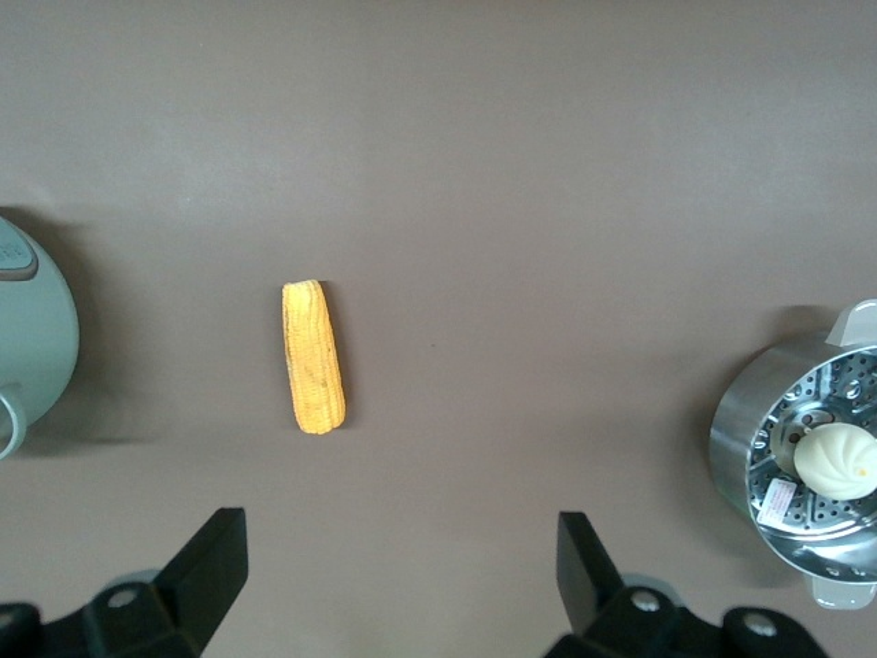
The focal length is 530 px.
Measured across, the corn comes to 2.0 in.
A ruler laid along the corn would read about 6.0 in.
